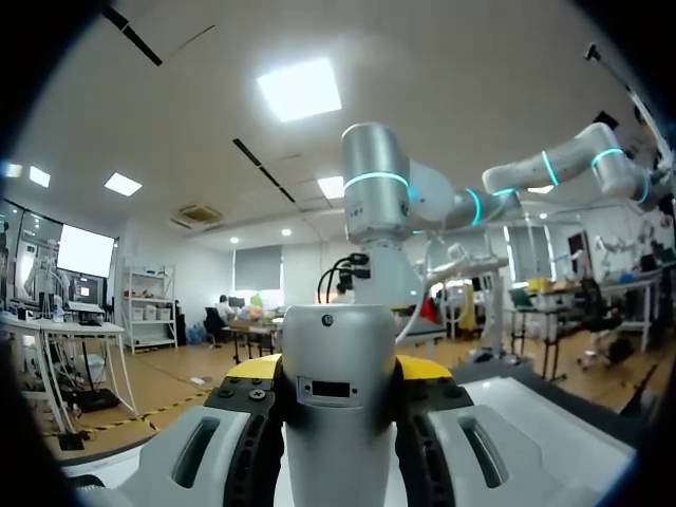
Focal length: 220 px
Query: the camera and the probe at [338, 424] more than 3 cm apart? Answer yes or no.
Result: Yes.
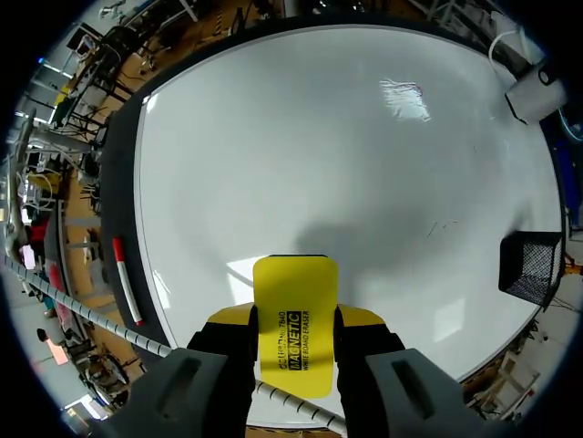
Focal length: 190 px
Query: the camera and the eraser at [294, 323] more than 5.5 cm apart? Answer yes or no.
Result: Yes.
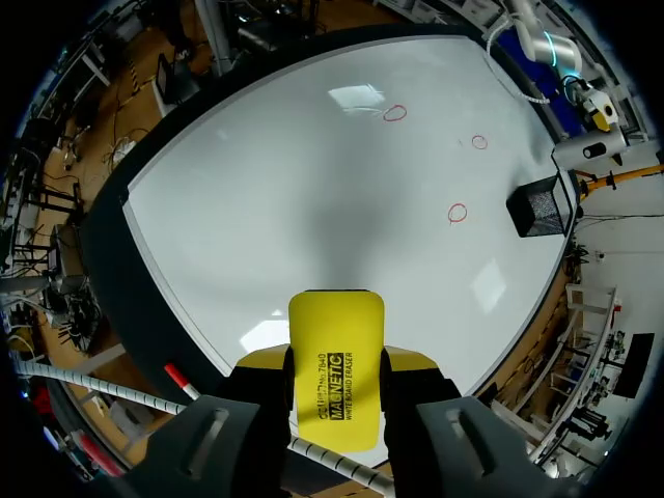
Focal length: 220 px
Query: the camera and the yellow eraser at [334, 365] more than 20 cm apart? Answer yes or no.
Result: No.
